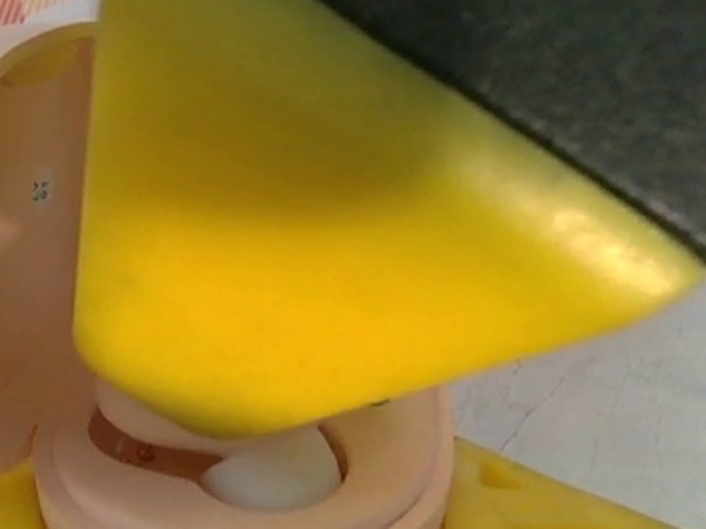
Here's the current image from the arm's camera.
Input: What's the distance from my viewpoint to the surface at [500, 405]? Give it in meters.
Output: 0.386 metres.
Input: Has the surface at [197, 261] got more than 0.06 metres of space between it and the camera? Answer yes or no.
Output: No.
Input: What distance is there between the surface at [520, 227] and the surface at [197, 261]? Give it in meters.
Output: 0.018 metres.
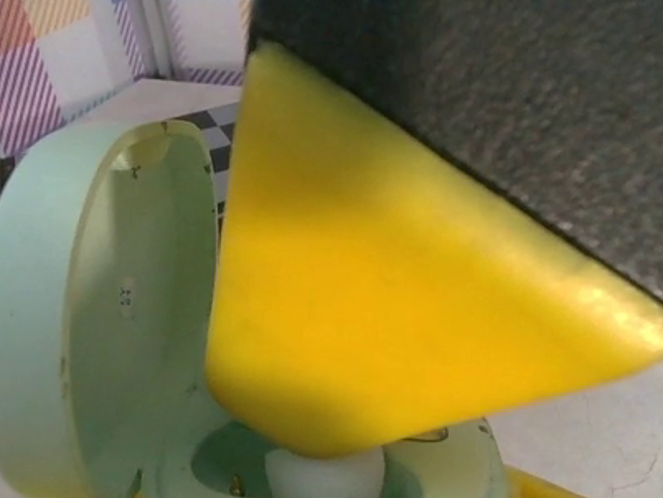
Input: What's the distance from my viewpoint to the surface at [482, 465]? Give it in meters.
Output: 0.067 metres.
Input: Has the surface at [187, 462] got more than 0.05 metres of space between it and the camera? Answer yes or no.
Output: Yes.
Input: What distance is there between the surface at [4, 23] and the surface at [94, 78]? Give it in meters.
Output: 0.131 metres.
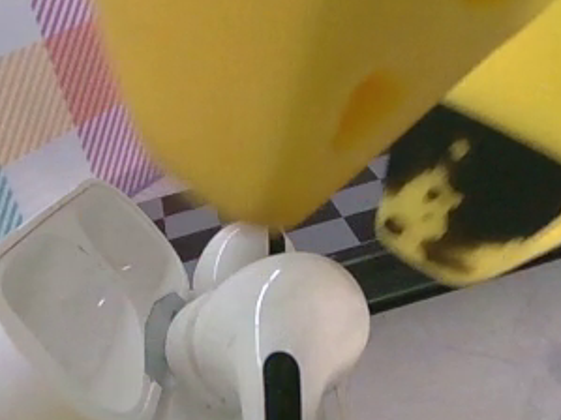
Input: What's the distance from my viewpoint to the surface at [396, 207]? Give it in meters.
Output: 0.097 metres.
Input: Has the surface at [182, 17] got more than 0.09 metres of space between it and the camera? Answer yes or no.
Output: No.
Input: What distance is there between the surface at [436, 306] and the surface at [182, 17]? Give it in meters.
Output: 0.433 metres.
